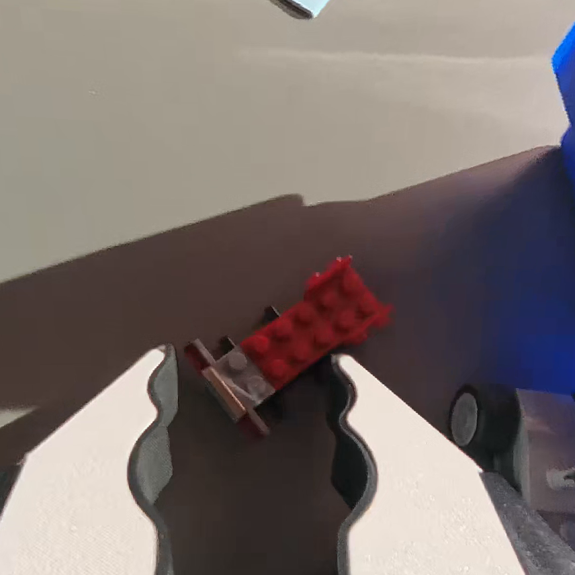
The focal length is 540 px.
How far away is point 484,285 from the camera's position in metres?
0.179

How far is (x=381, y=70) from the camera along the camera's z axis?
0.684ft

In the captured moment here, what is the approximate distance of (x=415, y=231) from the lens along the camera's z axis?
0.184m

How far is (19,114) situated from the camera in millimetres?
177

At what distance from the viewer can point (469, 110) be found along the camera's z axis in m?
0.208

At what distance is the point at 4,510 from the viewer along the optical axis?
2.99 inches

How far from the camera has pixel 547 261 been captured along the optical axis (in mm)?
187

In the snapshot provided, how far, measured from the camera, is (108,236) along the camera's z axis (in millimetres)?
165
